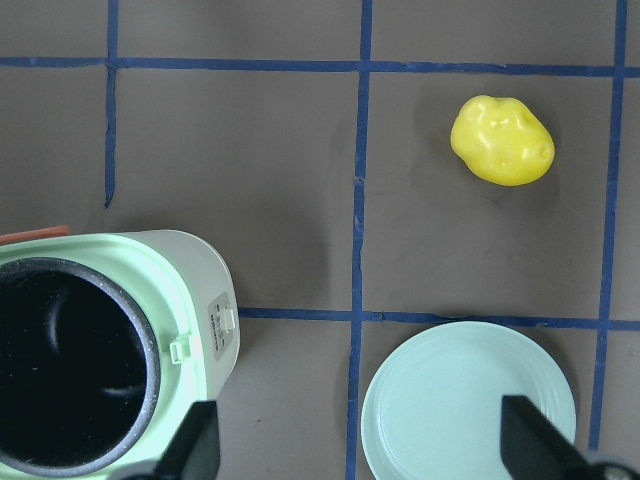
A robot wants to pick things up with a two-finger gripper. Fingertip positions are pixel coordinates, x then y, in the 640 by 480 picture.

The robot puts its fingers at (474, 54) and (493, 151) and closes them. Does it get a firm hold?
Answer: No

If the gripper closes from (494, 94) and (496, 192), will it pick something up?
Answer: Yes

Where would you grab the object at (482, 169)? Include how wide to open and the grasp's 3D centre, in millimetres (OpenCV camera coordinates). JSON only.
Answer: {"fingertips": [[465, 182], [528, 106]], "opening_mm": 89, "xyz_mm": [157, -85, 424]}

